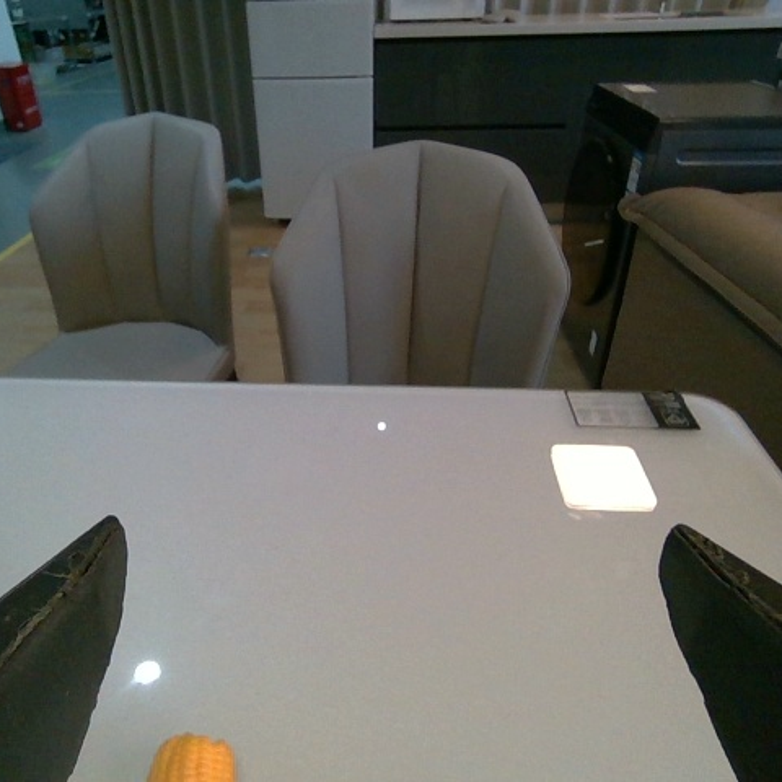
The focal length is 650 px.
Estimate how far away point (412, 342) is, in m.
1.095
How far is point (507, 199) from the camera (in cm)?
100.0
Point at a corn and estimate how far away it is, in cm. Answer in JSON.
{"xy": [188, 758], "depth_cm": 37.3}
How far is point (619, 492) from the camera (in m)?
0.654
